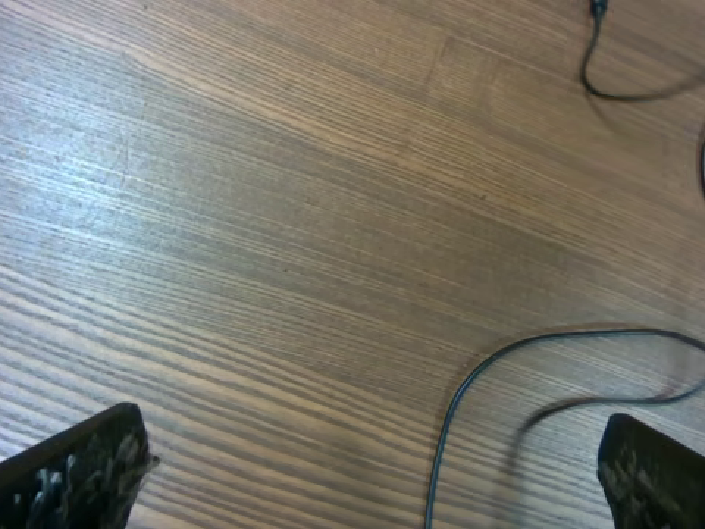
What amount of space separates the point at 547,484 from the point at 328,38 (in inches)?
11.58

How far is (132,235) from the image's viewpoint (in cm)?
25.6

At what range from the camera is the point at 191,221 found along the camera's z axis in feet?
0.857

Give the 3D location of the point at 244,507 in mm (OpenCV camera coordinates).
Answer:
(-55, 126, 248)

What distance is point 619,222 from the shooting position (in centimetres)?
30.0

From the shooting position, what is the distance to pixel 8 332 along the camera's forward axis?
242 millimetres

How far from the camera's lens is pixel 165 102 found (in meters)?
0.267

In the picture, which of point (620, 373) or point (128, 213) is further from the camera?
point (620, 373)

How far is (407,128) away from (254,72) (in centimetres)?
9.4

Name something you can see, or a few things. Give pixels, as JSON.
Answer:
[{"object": "cables", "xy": [575, 334]}]

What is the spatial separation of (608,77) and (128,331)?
33.6 cm

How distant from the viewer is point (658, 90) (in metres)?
0.317

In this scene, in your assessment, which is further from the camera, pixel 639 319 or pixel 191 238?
pixel 639 319

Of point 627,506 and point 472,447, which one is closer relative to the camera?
point 627,506

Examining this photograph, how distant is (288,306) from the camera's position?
0.864 feet

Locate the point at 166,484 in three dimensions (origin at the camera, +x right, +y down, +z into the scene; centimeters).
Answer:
(-9.3, 11.1, 24.4)

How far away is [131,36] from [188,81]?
0.129ft

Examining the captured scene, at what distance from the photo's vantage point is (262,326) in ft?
0.853
